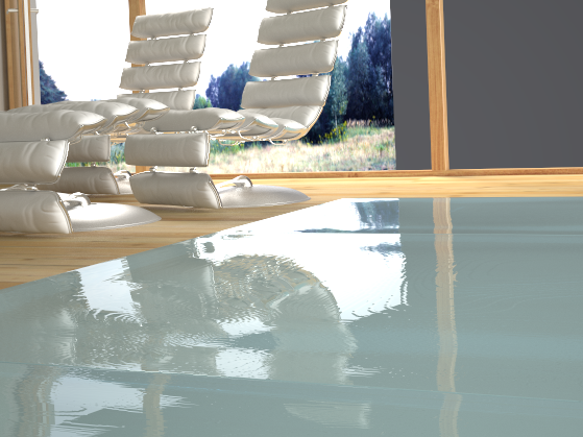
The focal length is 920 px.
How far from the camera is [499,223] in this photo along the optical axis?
9.04 ft

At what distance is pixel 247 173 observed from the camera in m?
5.44

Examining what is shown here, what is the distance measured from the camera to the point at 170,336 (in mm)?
1503

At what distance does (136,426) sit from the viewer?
1.07 meters

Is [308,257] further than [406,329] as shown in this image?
Yes

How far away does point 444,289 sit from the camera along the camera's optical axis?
5.81 feet

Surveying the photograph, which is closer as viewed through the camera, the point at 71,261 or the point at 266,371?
the point at 266,371

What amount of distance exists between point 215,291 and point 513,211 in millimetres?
1512

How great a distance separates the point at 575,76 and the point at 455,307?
337cm

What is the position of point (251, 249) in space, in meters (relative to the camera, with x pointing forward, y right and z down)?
(2.45, -0.10, 0.08)

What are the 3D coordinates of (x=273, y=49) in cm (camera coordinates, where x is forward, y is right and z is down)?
(411, -8, -76)

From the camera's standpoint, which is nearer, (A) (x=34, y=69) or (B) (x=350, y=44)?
(B) (x=350, y=44)

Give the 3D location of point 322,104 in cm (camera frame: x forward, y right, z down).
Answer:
(385, 13, -48)

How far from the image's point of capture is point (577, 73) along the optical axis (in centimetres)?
463

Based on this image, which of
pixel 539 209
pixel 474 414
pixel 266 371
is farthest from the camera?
pixel 539 209

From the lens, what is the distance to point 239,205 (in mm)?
3666

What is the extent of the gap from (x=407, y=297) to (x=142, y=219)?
1682 mm

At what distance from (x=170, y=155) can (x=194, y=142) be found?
0.15 metres

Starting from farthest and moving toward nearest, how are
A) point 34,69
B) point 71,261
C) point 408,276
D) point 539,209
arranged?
point 34,69
point 539,209
point 71,261
point 408,276

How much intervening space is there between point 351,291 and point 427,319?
0.98 feet

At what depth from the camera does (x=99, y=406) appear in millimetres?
1153

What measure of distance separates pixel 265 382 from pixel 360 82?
13.3ft

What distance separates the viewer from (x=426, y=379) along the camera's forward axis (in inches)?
46.7
